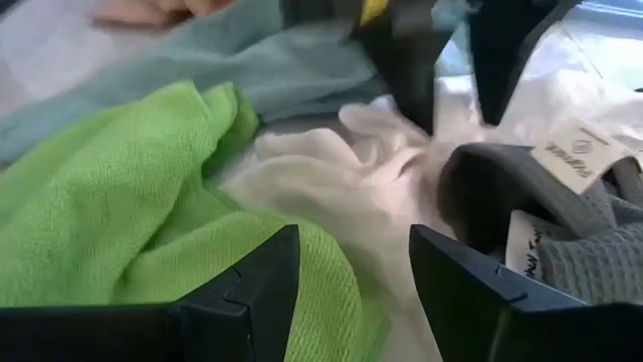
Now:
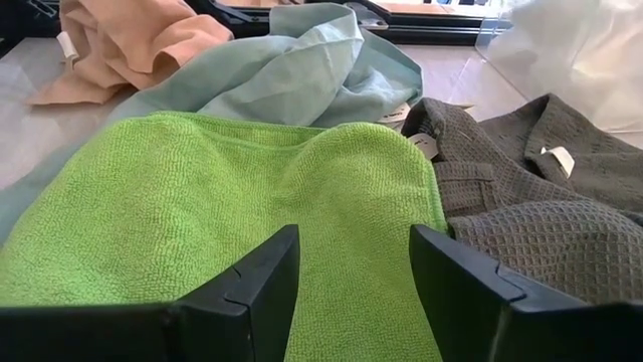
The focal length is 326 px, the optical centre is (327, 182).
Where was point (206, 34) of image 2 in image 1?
out of view
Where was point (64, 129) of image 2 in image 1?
[122, 47]
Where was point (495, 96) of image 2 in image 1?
hidden
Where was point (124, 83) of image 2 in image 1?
[183, 8]
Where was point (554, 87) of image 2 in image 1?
out of view
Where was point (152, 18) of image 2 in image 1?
out of view
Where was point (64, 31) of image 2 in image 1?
out of view
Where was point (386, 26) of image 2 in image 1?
out of view
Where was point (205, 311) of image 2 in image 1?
on the gripper
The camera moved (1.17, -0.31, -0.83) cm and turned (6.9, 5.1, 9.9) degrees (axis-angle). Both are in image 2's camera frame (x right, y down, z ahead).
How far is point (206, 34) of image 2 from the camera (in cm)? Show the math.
Match in image 1: out of view, so can't triangulate
Depth by eye ~ 29.2 cm
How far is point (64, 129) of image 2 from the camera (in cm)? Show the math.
Match in image 1: (122, 47)
Lens distortion: small
Corrected for the turn = (122, 47) rotated by (-6.9, -5.1, -9.9) degrees = (70, 124)
Parallax in x = 70 - 64 = 6 px, too small to triangulate
Depth by eye ~ 26.2 cm
